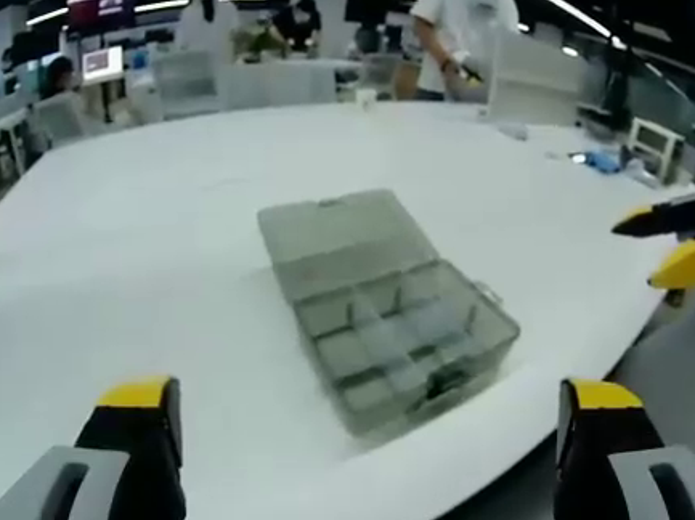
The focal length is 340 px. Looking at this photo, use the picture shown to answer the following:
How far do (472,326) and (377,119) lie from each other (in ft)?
2.84

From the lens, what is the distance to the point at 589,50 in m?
3.58

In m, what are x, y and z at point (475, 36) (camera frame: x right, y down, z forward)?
(0.589, -1.035, 1.254)

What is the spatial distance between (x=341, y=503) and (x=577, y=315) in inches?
13.08

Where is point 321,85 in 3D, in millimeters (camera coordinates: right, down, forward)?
(-106, -673, 1202)

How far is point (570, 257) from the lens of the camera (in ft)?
1.44

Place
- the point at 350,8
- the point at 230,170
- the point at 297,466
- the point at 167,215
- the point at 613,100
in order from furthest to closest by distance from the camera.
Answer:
the point at 350,8
the point at 613,100
the point at 230,170
the point at 167,215
the point at 297,466

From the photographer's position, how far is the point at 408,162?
70.1cm

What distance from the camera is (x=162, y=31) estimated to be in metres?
3.28

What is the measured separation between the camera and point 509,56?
3.179 feet

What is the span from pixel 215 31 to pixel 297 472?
253.5 cm

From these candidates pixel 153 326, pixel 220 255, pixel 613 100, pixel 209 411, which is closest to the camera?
pixel 209 411

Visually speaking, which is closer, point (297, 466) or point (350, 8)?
point (297, 466)

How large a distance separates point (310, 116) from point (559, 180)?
2.482ft

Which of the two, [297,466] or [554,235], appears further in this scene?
[554,235]

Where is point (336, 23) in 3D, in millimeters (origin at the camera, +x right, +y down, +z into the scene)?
(-193, -3193, 3825)

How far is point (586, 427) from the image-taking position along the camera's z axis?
0.07 meters

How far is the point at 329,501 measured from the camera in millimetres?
193

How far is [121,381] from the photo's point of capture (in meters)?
0.25

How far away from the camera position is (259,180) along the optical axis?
1.941 feet

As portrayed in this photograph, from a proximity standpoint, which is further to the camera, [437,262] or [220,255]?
[220,255]

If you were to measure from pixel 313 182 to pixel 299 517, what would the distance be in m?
0.52

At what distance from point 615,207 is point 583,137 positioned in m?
0.90
